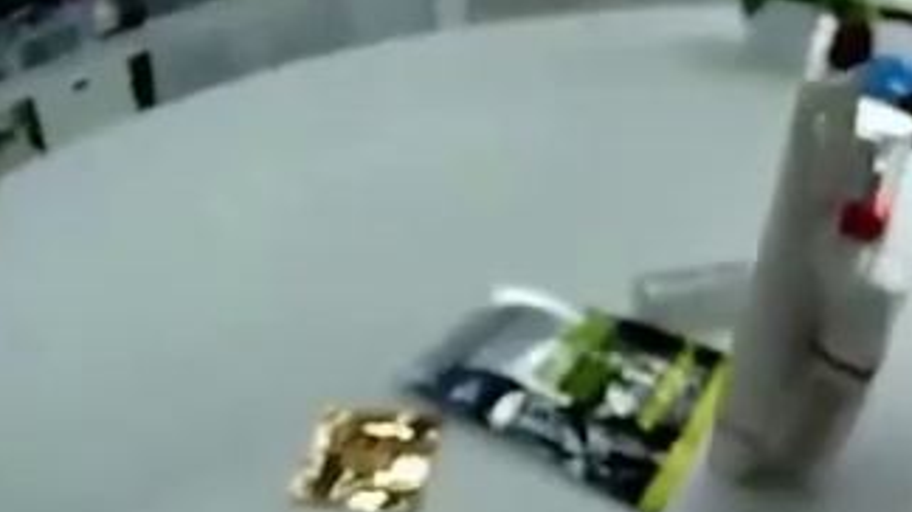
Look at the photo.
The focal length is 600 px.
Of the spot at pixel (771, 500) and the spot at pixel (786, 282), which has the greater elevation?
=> spot at pixel (786, 282)
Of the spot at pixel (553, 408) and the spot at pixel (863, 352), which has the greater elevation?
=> spot at pixel (863, 352)
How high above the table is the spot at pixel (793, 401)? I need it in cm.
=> 6
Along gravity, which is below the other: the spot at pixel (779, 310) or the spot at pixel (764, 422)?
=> spot at pixel (764, 422)
